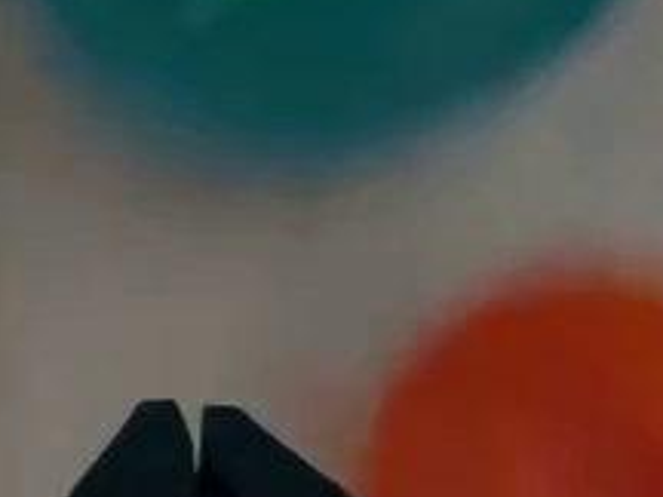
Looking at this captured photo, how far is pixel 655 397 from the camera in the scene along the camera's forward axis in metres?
0.308

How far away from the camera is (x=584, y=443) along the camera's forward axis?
0.994 feet

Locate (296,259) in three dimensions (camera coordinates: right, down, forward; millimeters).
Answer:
(-11, 3, 300)

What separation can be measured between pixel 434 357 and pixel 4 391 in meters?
0.122

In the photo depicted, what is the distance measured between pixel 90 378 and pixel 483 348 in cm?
11.2

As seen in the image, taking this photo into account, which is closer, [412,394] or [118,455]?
[118,455]

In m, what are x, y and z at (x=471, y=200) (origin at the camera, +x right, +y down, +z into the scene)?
(0.039, -0.014, 0.315)

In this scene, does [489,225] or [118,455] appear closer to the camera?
[118,455]

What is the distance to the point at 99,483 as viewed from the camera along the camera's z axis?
0.260ft

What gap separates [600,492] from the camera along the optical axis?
0.301 m

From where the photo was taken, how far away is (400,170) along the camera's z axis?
0.312 meters

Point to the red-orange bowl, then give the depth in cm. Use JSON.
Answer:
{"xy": [621, 461], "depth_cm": 30.4}

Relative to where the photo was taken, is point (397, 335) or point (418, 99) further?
point (397, 335)

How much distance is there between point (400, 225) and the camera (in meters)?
0.309

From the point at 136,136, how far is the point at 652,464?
0.565 ft

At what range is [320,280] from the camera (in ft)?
0.985

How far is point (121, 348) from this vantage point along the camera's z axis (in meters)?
0.284

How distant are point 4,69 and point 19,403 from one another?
102mm
